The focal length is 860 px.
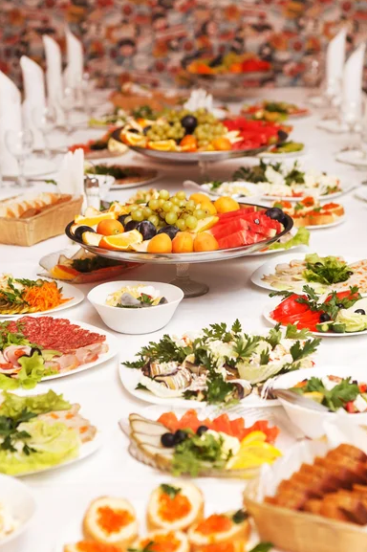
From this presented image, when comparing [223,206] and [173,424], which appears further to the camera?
[223,206]

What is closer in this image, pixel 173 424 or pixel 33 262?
pixel 173 424

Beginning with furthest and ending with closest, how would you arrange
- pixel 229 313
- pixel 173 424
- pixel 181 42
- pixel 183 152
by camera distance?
pixel 181 42 → pixel 183 152 → pixel 229 313 → pixel 173 424

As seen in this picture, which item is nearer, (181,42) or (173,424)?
(173,424)

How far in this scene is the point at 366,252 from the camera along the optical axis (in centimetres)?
284

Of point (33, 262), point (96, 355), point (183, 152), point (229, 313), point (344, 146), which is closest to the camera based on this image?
point (96, 355)

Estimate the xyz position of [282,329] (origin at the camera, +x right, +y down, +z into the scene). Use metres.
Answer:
(0.24, 0.13, 2.10)

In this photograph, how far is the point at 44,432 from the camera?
1.55 meters

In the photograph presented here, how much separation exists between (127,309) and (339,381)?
1.98 feet

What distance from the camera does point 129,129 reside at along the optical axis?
152 inches

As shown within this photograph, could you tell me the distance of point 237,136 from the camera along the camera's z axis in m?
3.73

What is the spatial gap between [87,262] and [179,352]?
0.80 metres

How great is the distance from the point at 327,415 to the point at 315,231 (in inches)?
64.4

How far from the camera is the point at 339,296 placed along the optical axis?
2270mm

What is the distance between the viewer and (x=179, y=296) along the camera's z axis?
220cm

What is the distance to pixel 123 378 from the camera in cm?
185

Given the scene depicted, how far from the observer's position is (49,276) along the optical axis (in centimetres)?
258

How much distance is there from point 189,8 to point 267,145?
3.98 meters

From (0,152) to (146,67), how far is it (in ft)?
12.6

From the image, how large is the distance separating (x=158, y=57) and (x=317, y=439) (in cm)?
633

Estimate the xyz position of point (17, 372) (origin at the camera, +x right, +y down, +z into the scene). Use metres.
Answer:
(-0.36, 0.21, 1.87)

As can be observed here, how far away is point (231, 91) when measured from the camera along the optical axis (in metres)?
6.19

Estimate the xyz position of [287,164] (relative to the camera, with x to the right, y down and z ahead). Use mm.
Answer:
(506, -545, 4184)
